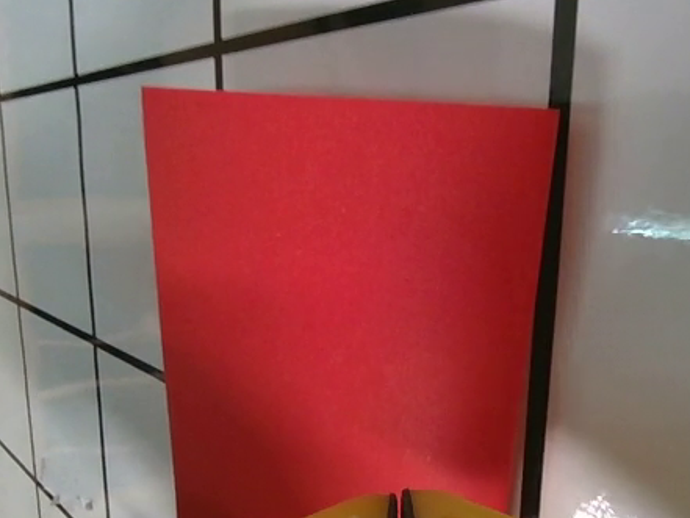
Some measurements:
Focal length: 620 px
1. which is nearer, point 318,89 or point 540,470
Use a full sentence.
Looking at point 318,89 and point 540,470, what sits nearer the lens is point 540,470.
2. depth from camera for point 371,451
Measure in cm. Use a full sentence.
From the viewpoint of this photo, point 371,451 is 12.5 cm away.
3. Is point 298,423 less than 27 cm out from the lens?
Yes
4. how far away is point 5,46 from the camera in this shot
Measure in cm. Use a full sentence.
The distance from the camera to point 5,46 is 29.7 cm.
